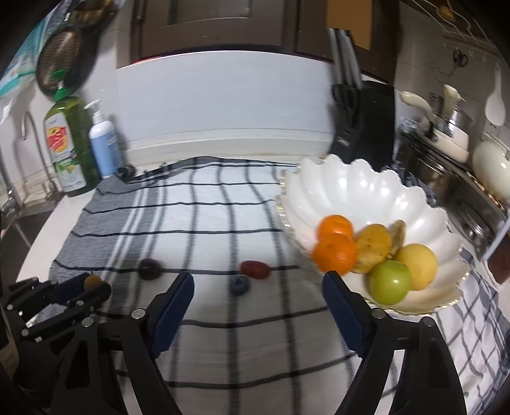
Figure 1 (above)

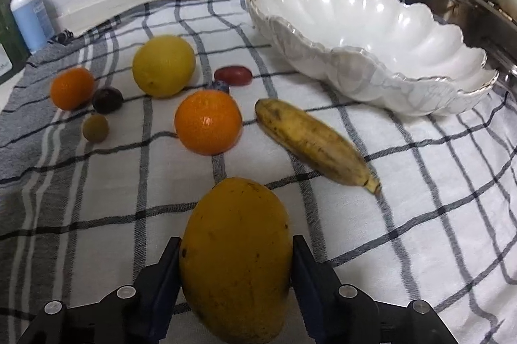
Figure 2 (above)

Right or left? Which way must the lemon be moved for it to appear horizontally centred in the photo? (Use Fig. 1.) Left
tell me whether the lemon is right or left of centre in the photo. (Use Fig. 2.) Left
